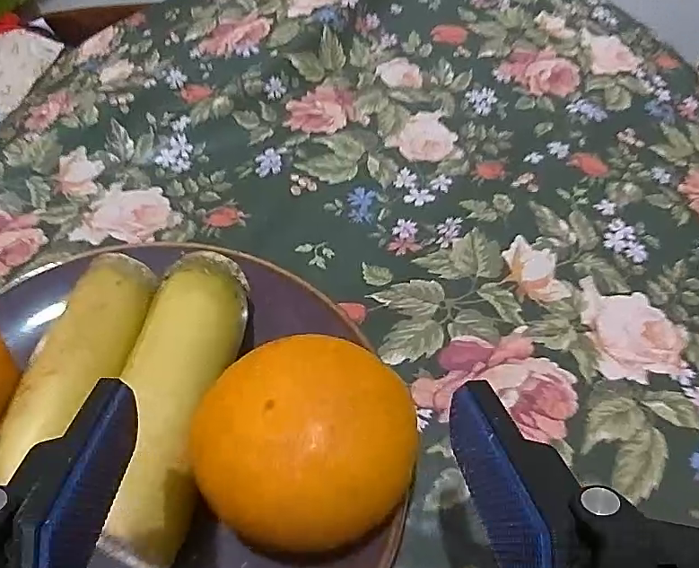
**Can you tell how far point column 156, row 344 is from the camera?**
It's roughly 17.4 centimetres from the lens.

**What's the range from the camera to point column 294, row 415?**
The depth is 13.7 centimetres.

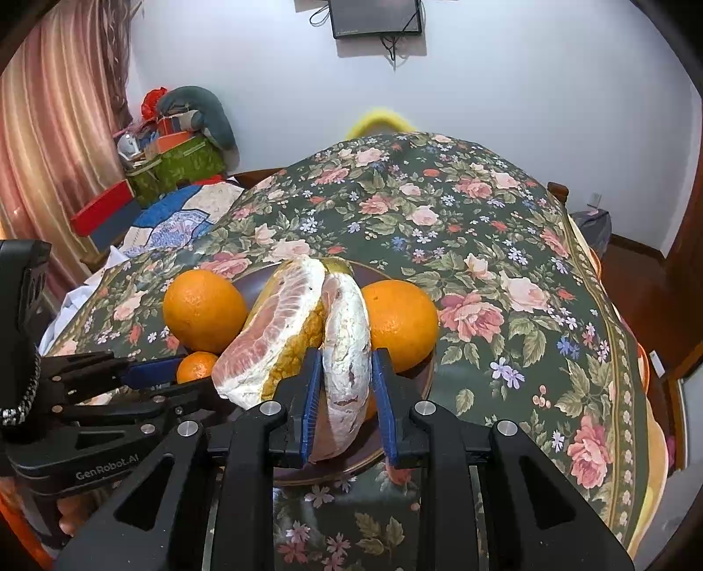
**Can you tell how far point column 152, row 407 is from the camera?**
It's roughly 9.8 centimetres from the lens.

**What's the range from the camera to point column 267, row 376?**
The depth is 12.4 centimetres.

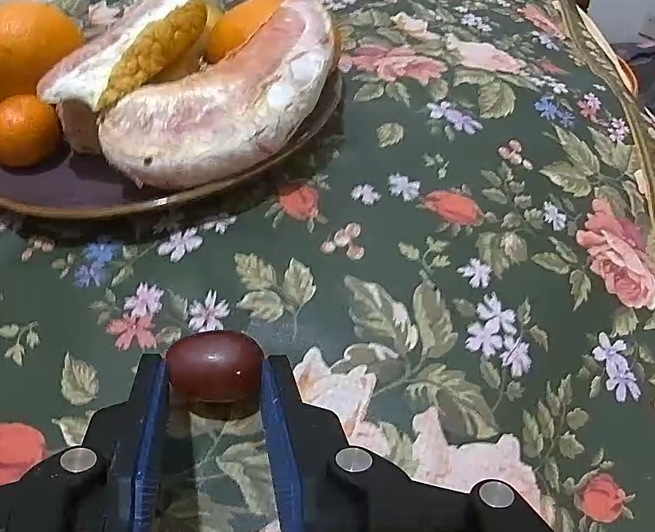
**Can you tell how far point column 176, row 425 is from the camera?**
It's roughly 12.2 centimetres from the lens.

**What's the range from the camera to point column 561, row 406?**
The depth is 14.2 centimetres.

